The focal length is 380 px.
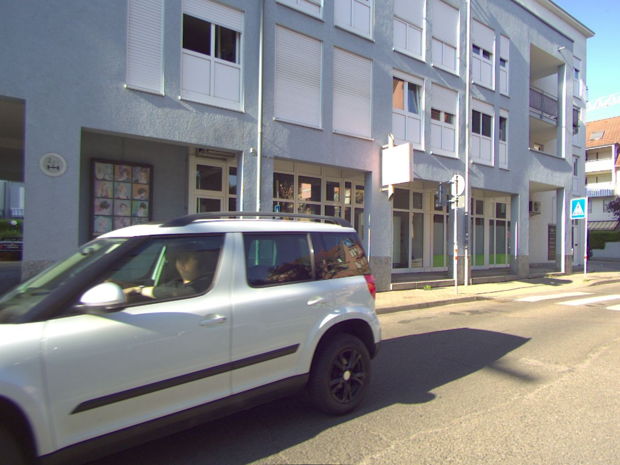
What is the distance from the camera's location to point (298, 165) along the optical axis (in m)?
11.4

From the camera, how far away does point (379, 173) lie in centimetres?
1113

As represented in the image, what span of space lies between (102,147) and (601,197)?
49.3 m

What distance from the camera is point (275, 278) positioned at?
118 inches

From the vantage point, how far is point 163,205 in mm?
9420

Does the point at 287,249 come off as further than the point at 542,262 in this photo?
No

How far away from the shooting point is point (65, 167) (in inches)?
269

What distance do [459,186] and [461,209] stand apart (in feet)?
8.74

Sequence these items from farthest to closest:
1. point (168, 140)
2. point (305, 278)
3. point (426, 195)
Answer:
point (426, 195) → point (168, 140) → point (305, 278)

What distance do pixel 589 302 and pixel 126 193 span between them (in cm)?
1171

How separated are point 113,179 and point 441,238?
1179cm

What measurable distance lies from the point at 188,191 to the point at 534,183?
50.4ft

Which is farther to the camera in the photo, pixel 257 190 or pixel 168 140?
pixel 257 190

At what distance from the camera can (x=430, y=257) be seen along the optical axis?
1484cm

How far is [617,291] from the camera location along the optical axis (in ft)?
40.2

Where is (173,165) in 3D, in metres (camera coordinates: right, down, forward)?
(-3.42, -1.61, 9.55)

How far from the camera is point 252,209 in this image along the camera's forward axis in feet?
29.1

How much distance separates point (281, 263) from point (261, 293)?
0.28m

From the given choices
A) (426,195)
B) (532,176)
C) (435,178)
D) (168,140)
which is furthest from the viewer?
(532,176)

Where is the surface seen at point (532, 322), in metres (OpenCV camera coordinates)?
(4.22, 1.65, 7.20)

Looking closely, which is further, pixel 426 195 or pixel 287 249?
pixel 426 195

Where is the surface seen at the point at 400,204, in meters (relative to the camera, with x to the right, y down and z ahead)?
(3.69, -1.10, 15.53)

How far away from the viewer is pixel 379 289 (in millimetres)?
3648
